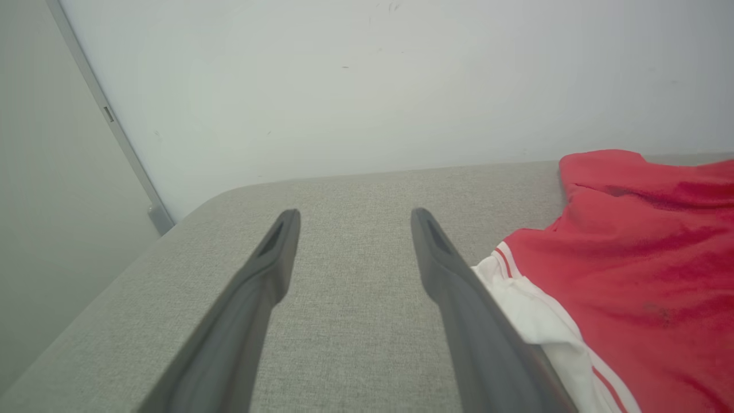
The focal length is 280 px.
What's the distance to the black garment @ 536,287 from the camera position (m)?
I can't spot any black garment.
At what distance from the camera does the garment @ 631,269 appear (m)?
Somewhere near 0.208 meters.
